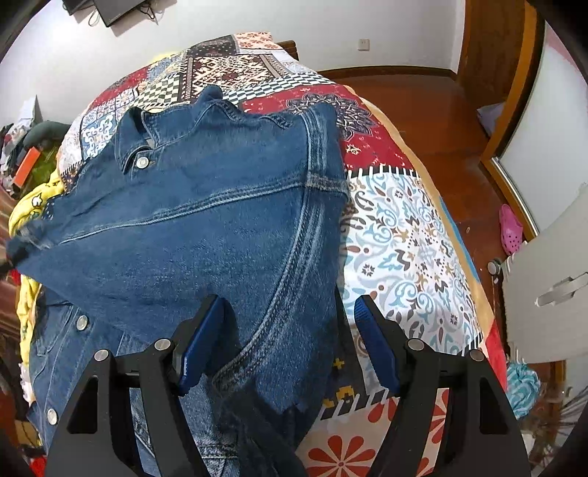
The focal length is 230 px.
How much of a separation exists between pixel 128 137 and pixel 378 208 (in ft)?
1.027

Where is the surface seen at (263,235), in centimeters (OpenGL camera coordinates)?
(-1.4, 0.5, -13.2)

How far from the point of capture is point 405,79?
1093mm

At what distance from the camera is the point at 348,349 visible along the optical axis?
0.113m

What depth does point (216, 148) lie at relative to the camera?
20.7cm

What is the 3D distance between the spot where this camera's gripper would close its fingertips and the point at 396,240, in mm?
82

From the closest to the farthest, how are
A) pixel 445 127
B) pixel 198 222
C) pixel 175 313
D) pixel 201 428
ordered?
pixel 201 428
pixel 175 313
pixel 198 222
pixel 445 127

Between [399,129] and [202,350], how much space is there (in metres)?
1.161

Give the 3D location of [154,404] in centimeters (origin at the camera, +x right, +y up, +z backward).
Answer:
(-3.7, -4.5, -4.3)

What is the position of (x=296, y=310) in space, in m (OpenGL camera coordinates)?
(0.005, -0.034, -0.109)

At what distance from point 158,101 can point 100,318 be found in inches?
16.25

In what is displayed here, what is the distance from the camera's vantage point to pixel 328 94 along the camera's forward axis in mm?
246

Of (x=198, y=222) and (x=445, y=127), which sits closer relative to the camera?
(x=198, y=222)

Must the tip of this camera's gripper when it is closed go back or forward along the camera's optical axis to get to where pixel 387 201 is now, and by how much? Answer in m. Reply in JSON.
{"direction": "forward", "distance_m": 0.027}

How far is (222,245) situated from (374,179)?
0.125m

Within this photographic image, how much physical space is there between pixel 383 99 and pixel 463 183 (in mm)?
671

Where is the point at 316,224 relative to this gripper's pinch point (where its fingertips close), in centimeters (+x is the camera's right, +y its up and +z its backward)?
(1.6, 4.7, -0.1)

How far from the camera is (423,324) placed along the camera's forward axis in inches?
4.38

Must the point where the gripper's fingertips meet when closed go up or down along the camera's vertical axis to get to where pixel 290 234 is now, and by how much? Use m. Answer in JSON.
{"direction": "up", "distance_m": 0.041}

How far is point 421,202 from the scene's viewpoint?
0.163m

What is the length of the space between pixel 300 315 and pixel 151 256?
104 millimetres

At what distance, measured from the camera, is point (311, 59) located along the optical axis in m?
1.072

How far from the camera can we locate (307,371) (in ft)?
0.323

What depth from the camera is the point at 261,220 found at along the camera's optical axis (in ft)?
0.450

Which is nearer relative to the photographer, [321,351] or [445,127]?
[321,351]

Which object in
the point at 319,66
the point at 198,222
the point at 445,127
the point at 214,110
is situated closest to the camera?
the point at 198,222

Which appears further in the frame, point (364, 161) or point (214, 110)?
point (214, 110)
